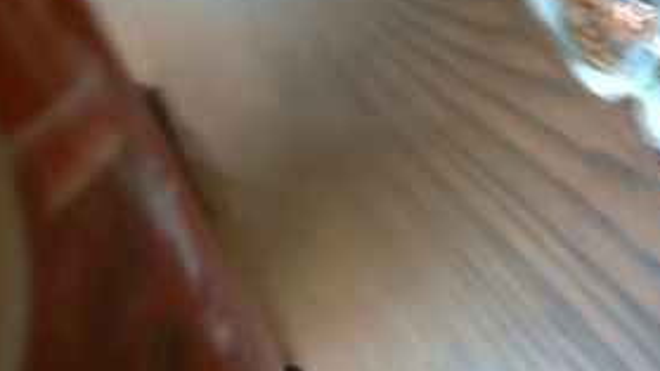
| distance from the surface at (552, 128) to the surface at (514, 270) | 2.3 inches. |
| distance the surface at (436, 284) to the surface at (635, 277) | 3.2 inches. |
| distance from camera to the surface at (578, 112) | 12.1 inches. |
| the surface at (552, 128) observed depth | 12.4 inches. |
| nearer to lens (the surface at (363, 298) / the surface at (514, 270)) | The surface at (514, 270). |
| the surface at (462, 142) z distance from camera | 13.4 inches. |
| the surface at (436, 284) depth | 13.5 inches. |
